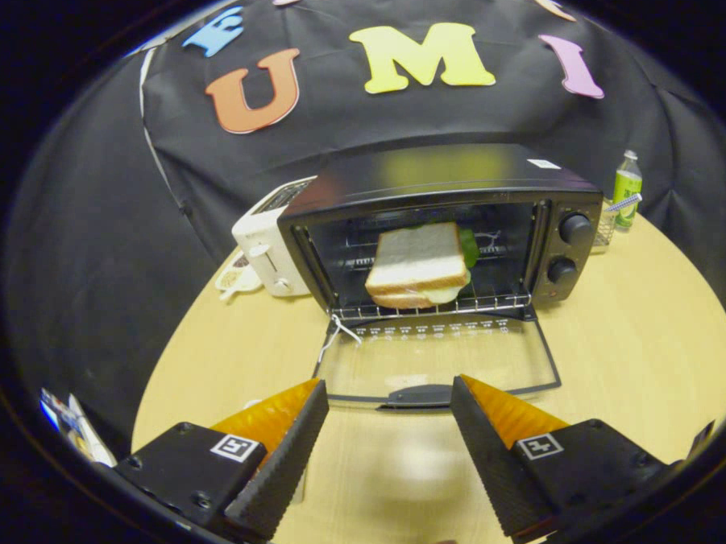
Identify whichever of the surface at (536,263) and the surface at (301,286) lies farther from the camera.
the surface at (301,286)
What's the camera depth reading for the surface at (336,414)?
~244 millimetres
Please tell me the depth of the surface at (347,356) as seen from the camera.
~317 millimetres
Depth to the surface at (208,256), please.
~853 millimetres
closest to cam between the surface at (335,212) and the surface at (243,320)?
the surface at (335,212)
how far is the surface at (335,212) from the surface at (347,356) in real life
~204 millimetres
